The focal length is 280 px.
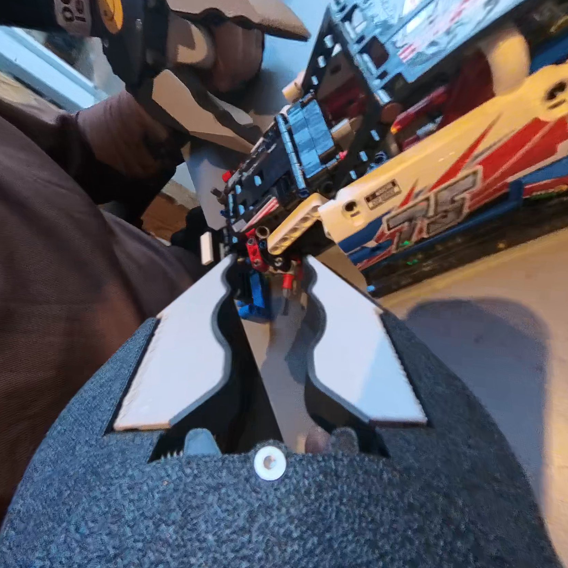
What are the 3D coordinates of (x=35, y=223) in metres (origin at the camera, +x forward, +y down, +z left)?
(0.202, -0.046, 0.190)

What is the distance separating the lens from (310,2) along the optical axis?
24.9 cm

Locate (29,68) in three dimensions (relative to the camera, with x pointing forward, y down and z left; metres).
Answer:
(3.167, -2.547, 3.026)

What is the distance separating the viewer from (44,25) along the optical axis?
0.547 feet

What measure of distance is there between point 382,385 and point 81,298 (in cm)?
22.1

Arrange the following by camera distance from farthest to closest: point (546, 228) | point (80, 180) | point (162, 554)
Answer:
1. point (80, 180)
2. point (546, 228)
3. point (162, 554)

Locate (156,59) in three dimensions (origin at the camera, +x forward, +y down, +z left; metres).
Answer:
(0.187, -0.154, 0.089)

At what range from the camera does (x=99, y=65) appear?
13.155 ft

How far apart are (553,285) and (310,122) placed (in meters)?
0.119

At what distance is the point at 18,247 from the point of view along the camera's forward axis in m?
0.187

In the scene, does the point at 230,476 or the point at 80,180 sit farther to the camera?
the point at 80,180

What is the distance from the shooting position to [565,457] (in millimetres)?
93

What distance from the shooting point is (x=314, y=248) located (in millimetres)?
162

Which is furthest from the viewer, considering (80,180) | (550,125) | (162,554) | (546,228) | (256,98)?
(80,180)

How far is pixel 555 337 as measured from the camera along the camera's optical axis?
10.3 cm

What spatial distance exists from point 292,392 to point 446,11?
0.534 feet

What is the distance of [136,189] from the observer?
39.9 cm

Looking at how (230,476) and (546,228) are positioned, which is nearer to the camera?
(230,476)

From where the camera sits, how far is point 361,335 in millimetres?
88

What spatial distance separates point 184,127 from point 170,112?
1.6 cm

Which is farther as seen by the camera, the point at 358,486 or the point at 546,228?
the point at 546,228

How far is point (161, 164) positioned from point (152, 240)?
139 millimetres

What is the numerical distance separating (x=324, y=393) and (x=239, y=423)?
18.2cm
